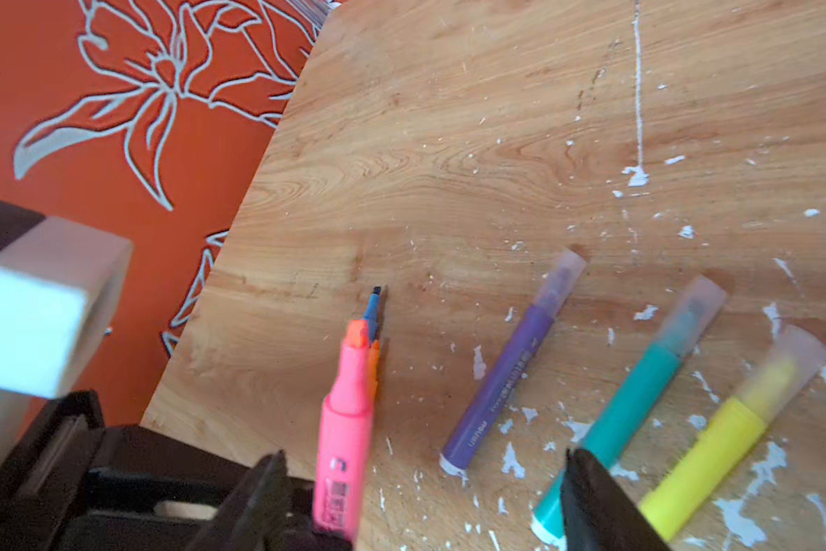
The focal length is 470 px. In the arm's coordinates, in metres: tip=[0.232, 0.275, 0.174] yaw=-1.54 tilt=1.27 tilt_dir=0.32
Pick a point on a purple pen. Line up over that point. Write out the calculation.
Purple pen: at (495, 389)
Where the gripper would land: (693, 544)
Gap right in the picture ≈ -0.076 m
Gap up in the picture ≈ 0.072 m
Picture right, in the arm's axes = (cos(yaw), sin(yaw)) = (cos(-1.54), sin(-1.54)) = (0.031, -1.000)
Picture up, in the arm's axes = (-sin(yaw), cos(yaw)) = (1.000, 0.031)
Move = gap right × picture right + gap up × picture up = -0.076 × (0.031, -1.000) + 0.072 × (1.000, 0.031) = (0.070, 0.078) m
Target = tip + move = (0.232, 0.275) + (0.070, 0.078) = (0.302, 0.353) m
Distance to move = √(0.070² + 0.078²) = 0.105 m
Lined up before the move (within 0.02 m)? 0.105 ≥ 0.02, so no
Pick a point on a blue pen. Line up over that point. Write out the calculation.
Blue pen: at (695, 311)
Where the gripper would land: (693, 544)
Gap right in the picture ≈ 0.032 m
Gap up in the picture ≈ 0.079 m
Picture right, in the arm's axes = (cos(yaw), sin(yaw)) = (cos(-1.54), sin(-1.54)) = (0.031, -1.000)
Picture up, in the arm's axes = (-sin(yaw), cos(yaw)) = (1.000, 0.031)
Move = gap right × picture right + gap up × picture up = 0.032 × (0.031, -1.000) + 0.079 × (1.000, 0.031) = (0.080, -0.030) m
Target = tip + move = (0.232, 0.275) + (0.080, -0.030) = (0.312, 0.245) m
Distance to move = √(0.080² + (-0.030)²) = 0.085 m
Lined up before the move (within 0.02 m)? 0.085 ≥ 0.02, so no
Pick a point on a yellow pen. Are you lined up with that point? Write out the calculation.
Yellow pen: at (798, 354)
Where the gripper would land: (693, 544)
Gap right in the picture ≈ 0.061 m
Gap up in the picture ≈ 0.052 m
Picture right, in the arm's axes = (cos(yaw), sin(yaw)) = (cos(-1.54), sin(-1.54)) = (0.031, -1.000)
Picture up, in the arm's axes = (-sin(yaw), cos(yaw)) = (1.000, 0.031)
Move = gap right × picture right + gap up × picture up = 0.061 × (0.031, -1.000) + 0.052 × (1.000, 0.031) = (0.054, -0.059) m
Target = tip + move = (0.232, 0.275) + (0.054, -0.059) = (0.286, 0.216) m
Distance to move = √(0.054² + (-0.059)²) = 0.080 m
Lined up (within 0.02 m)? 0.080 ≥ 0.02, so no
